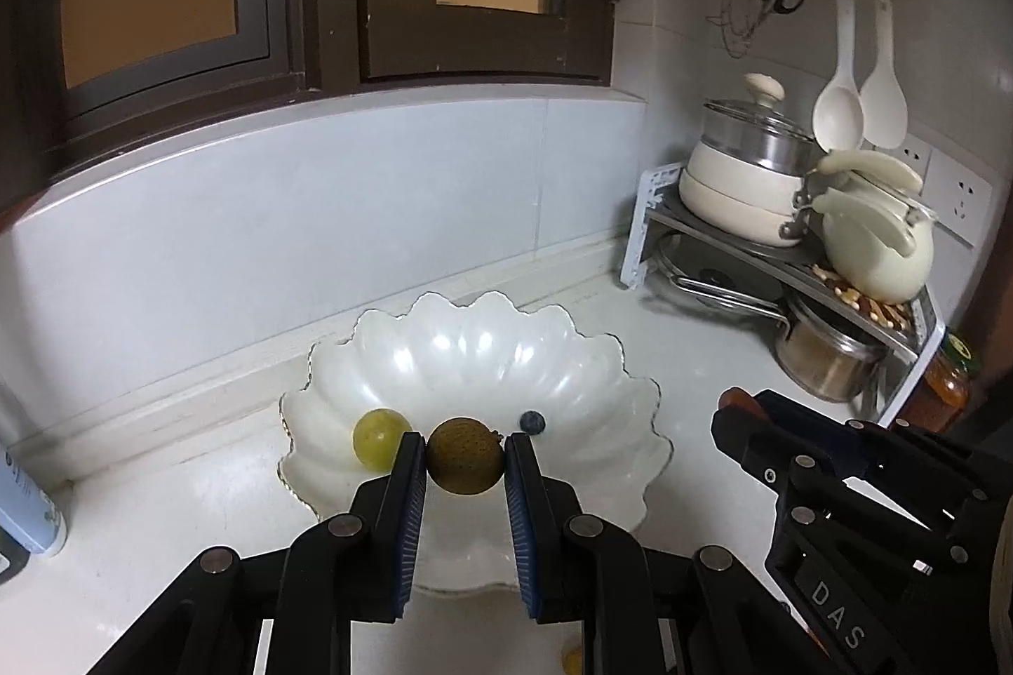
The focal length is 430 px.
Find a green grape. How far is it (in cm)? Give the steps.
Location: (377, 433)
Opposite edges: (364, 465), (392, 410)
Apparent size = √((392 − 364)² + (465 − 410)²) = 62 px
Real size ≈ 4.7 cm
Distance = focal length × real size / apparent size = 430 × 4.7 / 62 = 32.6 cm
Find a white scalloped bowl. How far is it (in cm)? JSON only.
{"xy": [487, 360], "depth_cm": 40.4}
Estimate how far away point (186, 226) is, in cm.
27.3
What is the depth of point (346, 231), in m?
0.36
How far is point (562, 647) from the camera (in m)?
0.22
